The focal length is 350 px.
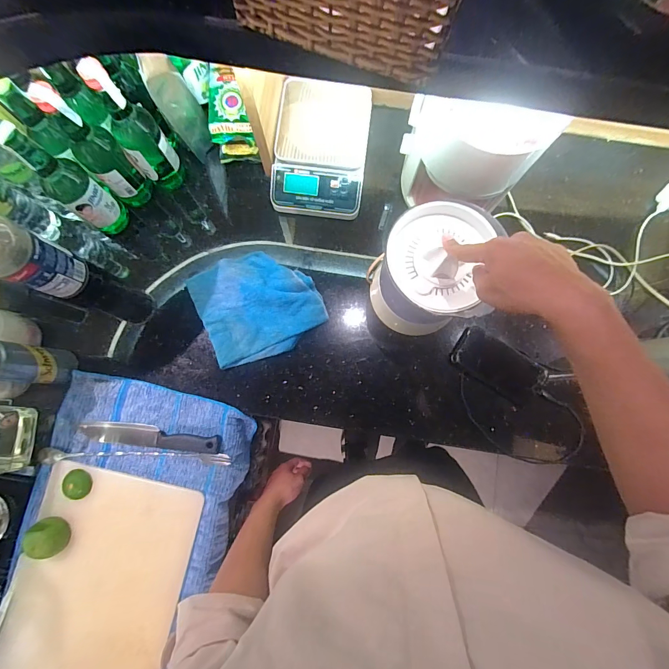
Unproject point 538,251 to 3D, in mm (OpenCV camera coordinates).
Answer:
(190, -76, 328)

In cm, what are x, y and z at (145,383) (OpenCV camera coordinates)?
(-32.1, 8.5, 57.8)

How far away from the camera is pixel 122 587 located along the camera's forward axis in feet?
1.78

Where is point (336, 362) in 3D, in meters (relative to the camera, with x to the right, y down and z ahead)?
(0.002, 0.050, 0.593)

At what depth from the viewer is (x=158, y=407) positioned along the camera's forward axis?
1.888 feet

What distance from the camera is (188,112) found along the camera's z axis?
0.58 m

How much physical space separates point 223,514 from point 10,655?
0.37m

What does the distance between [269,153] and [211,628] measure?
2.114 feet

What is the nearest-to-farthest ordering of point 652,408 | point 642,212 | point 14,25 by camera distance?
1. point 652,408
2. point 14,25
3. point 642,212

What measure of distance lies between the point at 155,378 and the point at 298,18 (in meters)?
0.52

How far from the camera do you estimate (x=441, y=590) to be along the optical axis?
253 millimetres

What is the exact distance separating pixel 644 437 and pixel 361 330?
1.292ft

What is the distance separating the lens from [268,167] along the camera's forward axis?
611 millimetres

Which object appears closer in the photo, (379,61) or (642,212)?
(379,61)

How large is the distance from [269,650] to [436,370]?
45.1 cm

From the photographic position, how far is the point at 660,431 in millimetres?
276

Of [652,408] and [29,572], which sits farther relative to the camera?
[29,572]

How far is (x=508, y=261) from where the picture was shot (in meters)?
0.34

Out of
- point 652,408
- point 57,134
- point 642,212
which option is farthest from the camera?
point 642,212

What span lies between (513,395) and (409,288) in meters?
0.29

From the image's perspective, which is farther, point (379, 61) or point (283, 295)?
point (283, 295)

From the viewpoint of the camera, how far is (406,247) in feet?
1.56

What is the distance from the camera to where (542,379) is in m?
0.58
